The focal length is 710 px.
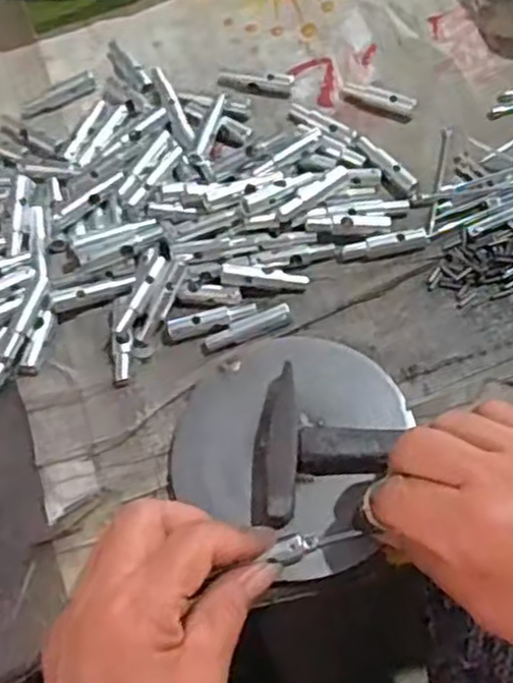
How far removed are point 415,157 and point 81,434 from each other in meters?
0.264

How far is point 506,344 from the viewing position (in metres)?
0.388

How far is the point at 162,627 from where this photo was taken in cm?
28.4

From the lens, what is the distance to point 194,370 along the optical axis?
40.2 centimetres

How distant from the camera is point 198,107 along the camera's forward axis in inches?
18.62

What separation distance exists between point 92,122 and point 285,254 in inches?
6.68

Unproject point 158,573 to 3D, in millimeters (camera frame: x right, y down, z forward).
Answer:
(-39, 94, 291)

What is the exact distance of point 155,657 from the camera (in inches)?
11.05

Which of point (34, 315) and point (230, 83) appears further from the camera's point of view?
point (230, 83)

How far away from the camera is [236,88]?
482mm

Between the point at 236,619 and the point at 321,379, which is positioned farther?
the point at 321,379

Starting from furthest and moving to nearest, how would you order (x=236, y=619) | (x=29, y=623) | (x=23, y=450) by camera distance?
1. (x=23, y=450)
2. (x=29, y=623)
3. (x=236, y=619)

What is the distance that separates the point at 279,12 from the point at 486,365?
0.299 metres

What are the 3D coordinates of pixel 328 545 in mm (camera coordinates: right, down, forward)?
(35, 99, 346)

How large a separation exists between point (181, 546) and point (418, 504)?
3.93 inches

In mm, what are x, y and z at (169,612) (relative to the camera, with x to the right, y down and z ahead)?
(-34, 108, 287)

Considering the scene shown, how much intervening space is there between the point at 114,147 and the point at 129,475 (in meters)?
0.214

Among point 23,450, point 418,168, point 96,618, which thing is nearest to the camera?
point 96,618

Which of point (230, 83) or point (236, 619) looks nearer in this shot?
point (236, 619)

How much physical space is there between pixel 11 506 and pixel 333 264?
8.71 inches

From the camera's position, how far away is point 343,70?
0.483 meters

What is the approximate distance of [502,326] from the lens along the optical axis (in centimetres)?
39.2

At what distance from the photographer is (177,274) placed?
41.2cm
